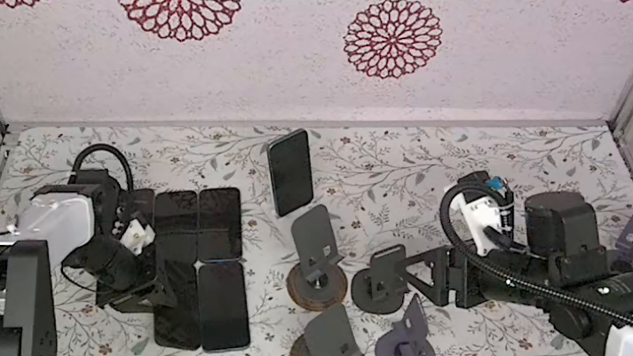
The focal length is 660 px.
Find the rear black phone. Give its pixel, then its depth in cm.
(289, 160), 100.5 cm
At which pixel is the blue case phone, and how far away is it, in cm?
(218, 219), 110.1 cm
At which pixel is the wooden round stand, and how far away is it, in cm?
(325, 355), 87.5 cm
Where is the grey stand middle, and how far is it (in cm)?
(381, 288), 96.3 cm
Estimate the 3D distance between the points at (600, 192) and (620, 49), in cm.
25.8
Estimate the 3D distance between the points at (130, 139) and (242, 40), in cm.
28.1
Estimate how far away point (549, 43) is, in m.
1.159
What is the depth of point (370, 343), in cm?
96.2
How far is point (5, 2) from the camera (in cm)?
107.5
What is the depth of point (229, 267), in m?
1.033
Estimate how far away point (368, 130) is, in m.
1.243
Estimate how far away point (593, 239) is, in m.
0.638
